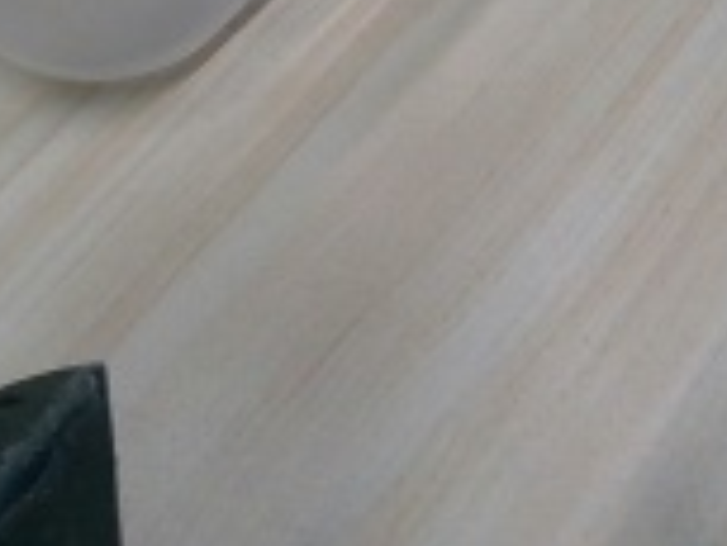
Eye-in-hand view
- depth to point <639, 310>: 15.0 cm
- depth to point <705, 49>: 17.7 cm
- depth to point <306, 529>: 13.1 cm
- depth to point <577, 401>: 14.2 cm
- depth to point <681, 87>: 17.3 cm
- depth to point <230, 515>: 13.2 cm
